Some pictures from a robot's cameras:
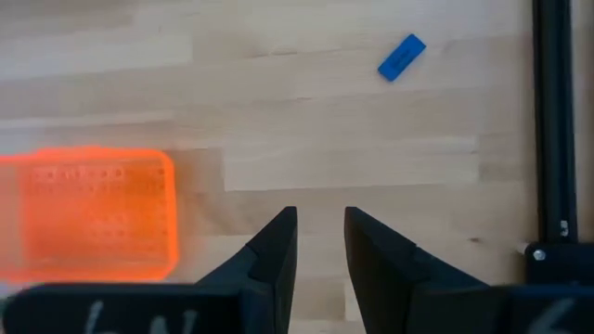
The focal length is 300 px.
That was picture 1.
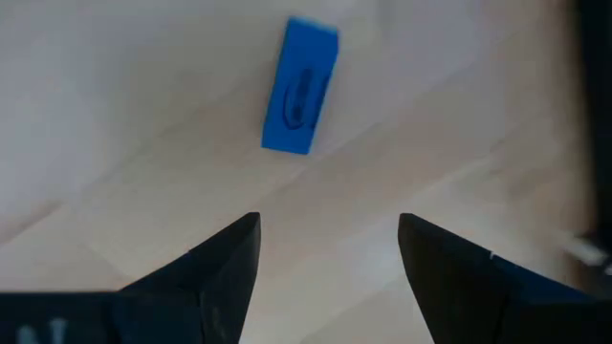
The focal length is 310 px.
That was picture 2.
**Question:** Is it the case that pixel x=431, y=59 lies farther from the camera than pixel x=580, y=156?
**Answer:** no

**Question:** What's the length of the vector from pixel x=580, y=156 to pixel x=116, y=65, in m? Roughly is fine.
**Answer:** 0.24 meters

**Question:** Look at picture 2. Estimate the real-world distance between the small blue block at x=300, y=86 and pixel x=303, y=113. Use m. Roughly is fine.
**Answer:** 0.01 meters

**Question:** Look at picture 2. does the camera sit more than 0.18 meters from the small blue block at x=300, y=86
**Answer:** no

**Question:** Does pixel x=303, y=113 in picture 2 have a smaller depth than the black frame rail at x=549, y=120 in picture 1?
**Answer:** yes

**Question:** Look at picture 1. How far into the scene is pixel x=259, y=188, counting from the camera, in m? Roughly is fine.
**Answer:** 0.32 meters

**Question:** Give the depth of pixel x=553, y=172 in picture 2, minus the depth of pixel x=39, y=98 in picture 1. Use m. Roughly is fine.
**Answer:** -0.18 meters

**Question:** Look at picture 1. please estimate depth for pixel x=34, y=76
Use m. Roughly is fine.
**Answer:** 0.36 meters

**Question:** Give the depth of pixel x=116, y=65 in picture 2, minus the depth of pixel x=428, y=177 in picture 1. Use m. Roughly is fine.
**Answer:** -0.19 meters

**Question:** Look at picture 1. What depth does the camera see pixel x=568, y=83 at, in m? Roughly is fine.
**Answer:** 0.27 meters

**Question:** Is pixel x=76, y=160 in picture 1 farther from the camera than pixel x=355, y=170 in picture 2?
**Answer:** yes

